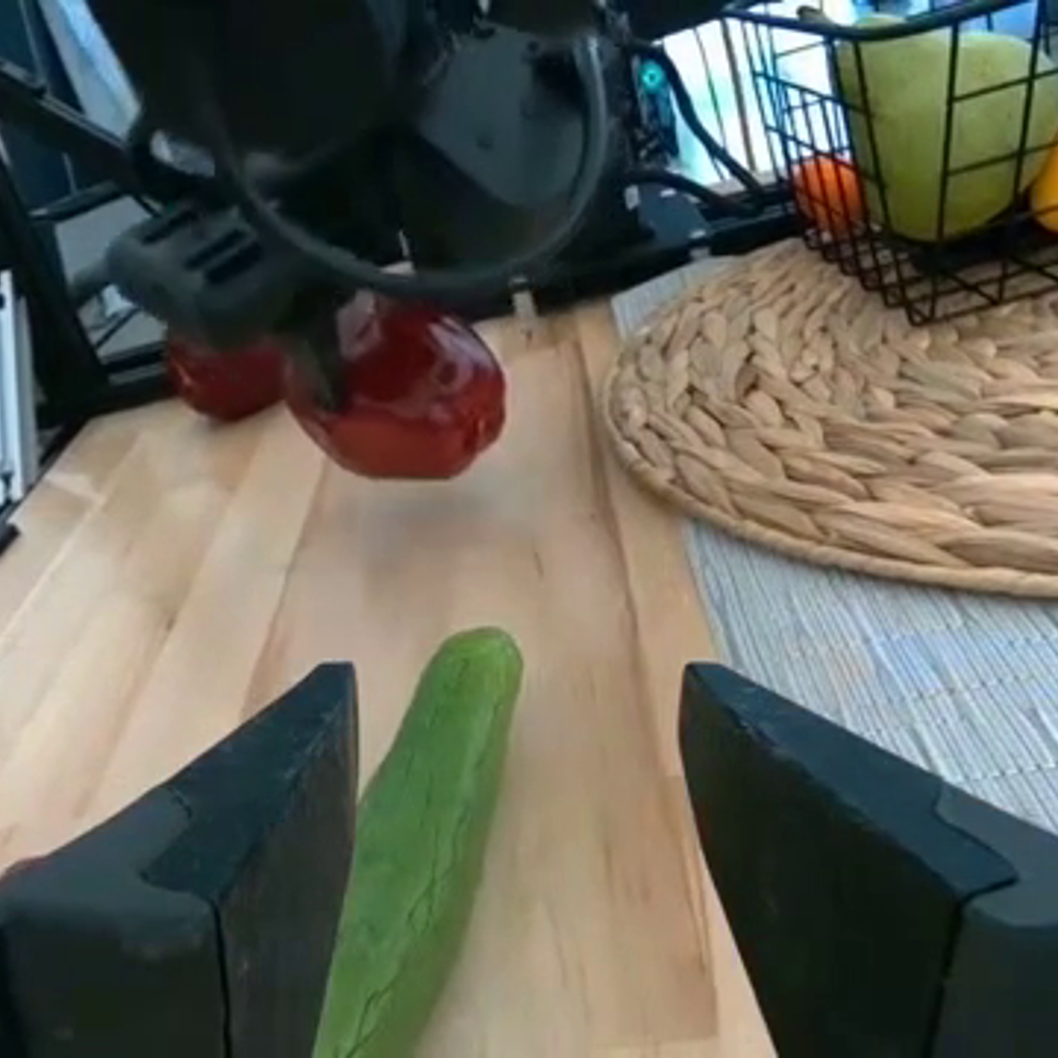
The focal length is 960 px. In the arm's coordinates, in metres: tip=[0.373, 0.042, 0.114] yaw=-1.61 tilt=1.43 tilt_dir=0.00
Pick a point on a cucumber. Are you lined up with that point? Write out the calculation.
Cucumber: at (424, 794)
Where the gripper would land if lowered straight down: below the image
Error right in the image ≈ -0.039 m
Error up in the image ≈ 0.087 m
Image right, in the arm's axes = (cos(yaw), sin(yaw)) = (cos(-1.61), sin(-1.61)) = (-0.039, -0.999)
Image up, in the arm's axes = (-sin(yaw), cos(yaw)) = (0.999, -0.039)
Move = error right × image right + error up × image up = -0.039 × (-0.039, -0.999) + 0.087 × (0.999, -0.039) = (0.088, 0.036) m
Target = tip + move = (0.373, 0.042) + (0.088, 0.036) = (0.461, 0.078) m
Length of the move = √(0.088² + 0.036²) = 0.095 m
Lined up (within 0.02 m)? 0.095 ≥ 0.02, so no
